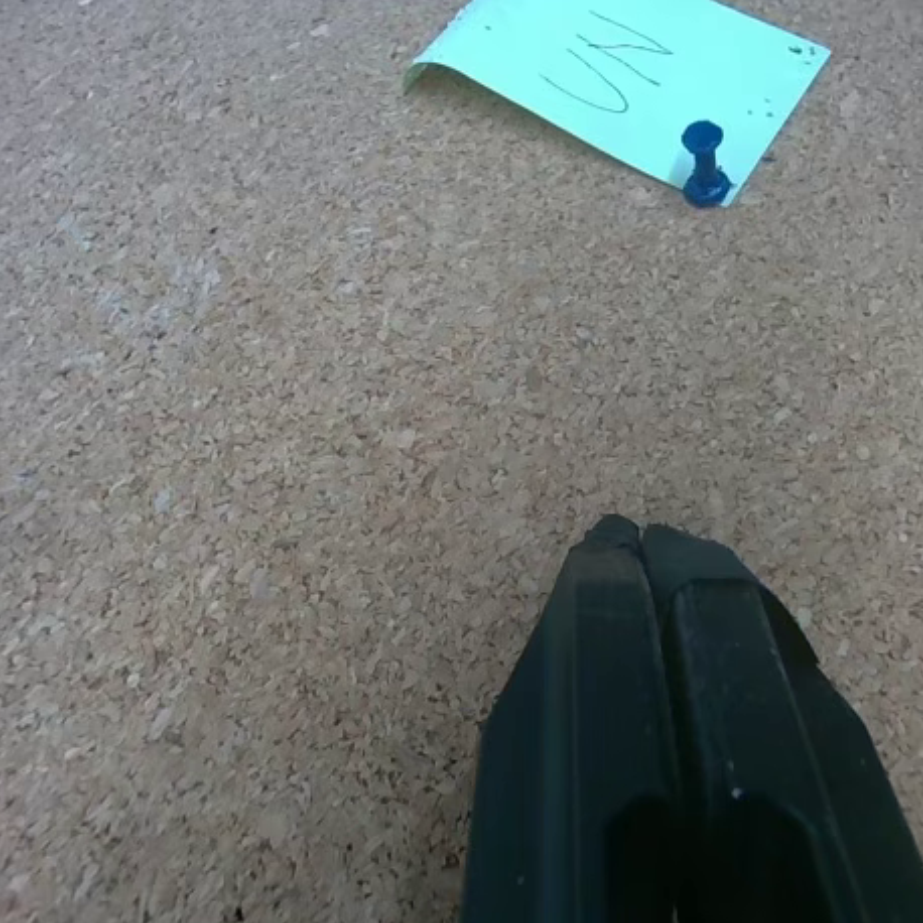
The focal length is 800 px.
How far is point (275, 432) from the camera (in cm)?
12.1
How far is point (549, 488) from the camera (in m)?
0.12
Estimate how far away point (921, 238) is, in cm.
13.6
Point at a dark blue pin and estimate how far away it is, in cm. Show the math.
Pixel: (704, 164)
Endpoints: (704, 121), (708, 206)
Apparent size = sqrt((708 - 704)^2 + (206 - 121)^2) = 85 px
Physical size ≈ 1.4 cm
Distance from the camera = focal length * physical size / apparent size = 800 * 1.4 / 85 = 13.2 cm
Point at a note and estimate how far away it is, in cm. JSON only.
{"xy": [617, 67], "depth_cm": 16.1}
